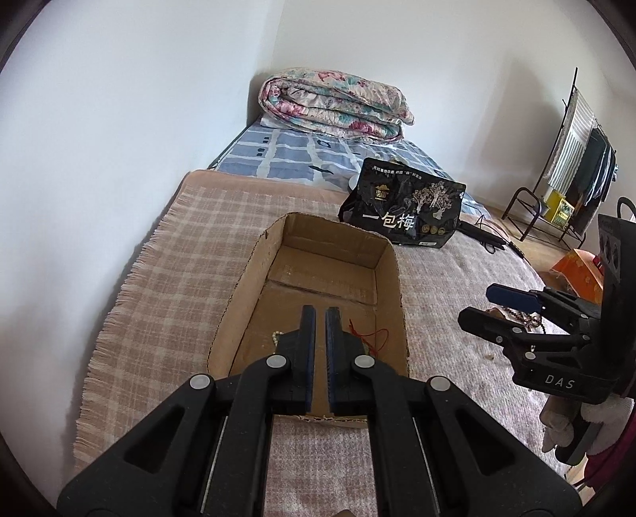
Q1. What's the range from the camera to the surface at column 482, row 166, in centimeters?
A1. 164.6 cm

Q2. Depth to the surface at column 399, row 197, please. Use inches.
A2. 16.0 in

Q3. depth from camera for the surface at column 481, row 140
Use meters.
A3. 1.502 m

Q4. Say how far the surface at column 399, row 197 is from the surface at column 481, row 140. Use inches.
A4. 70.0 in

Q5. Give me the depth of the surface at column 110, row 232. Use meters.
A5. 0.237 m

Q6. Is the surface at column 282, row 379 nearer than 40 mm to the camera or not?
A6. No

